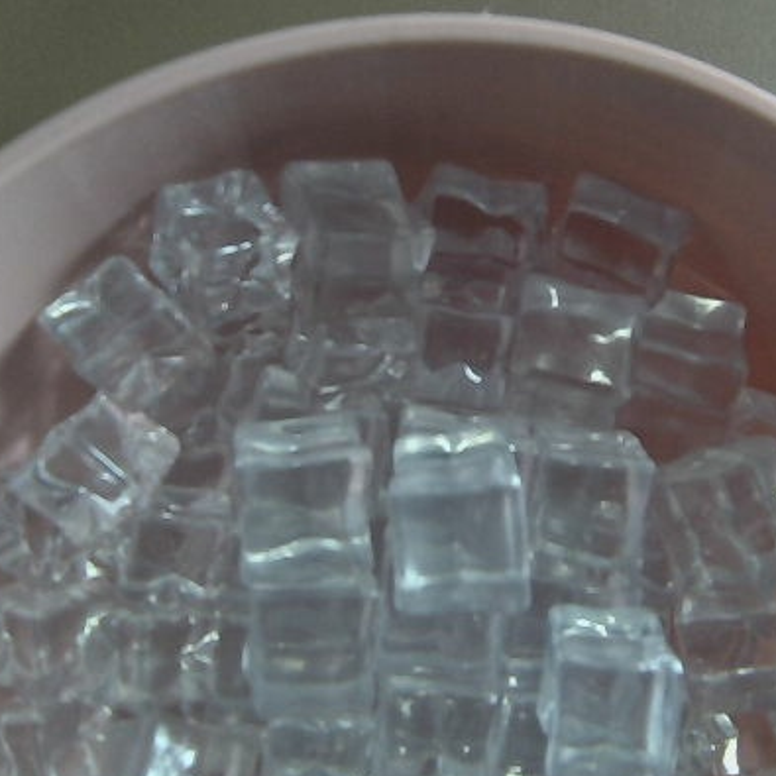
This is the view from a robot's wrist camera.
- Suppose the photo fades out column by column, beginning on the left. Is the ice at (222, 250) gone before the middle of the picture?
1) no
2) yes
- 2
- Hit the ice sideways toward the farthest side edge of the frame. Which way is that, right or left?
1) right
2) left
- 1
